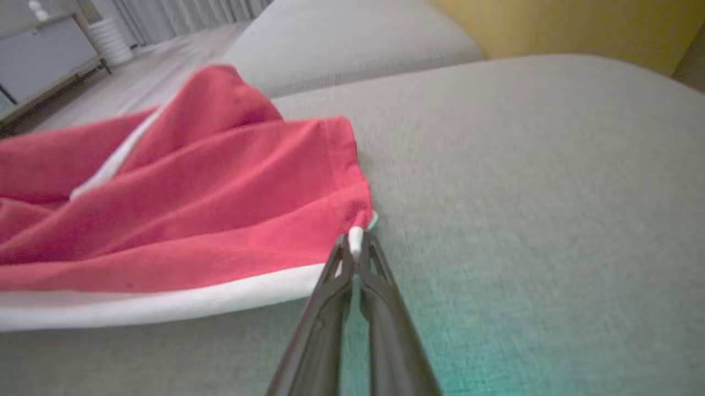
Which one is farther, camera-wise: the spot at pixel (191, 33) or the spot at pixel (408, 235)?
The spot at pixel (191, 33).
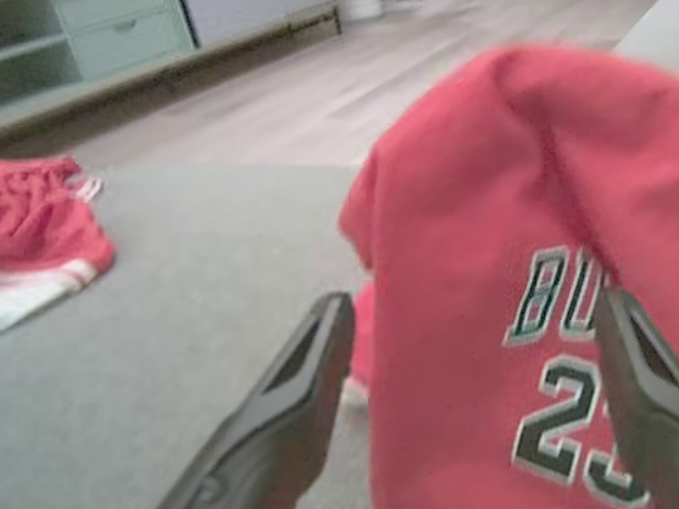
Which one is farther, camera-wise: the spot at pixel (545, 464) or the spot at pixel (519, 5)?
The spot at pixel (519, 5).
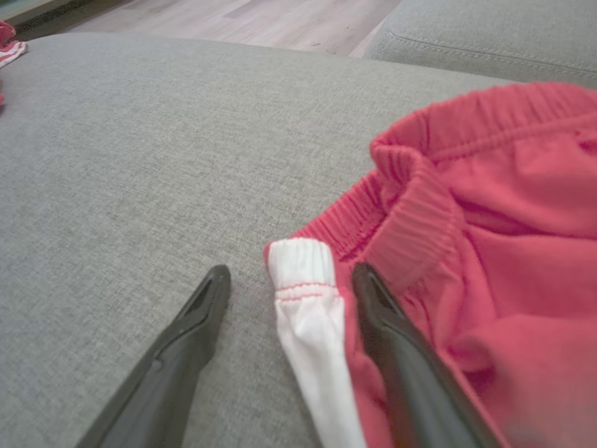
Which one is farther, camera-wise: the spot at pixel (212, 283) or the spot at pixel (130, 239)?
The spot at pixel (130, 239).
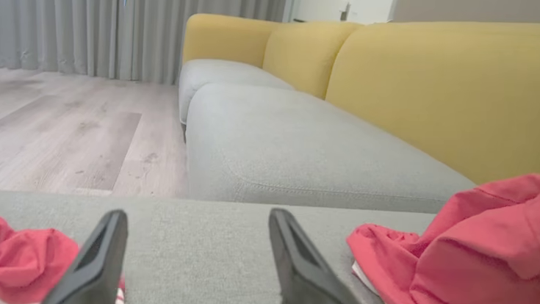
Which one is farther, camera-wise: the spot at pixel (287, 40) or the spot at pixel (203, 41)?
The spot at pixel (203, 41).
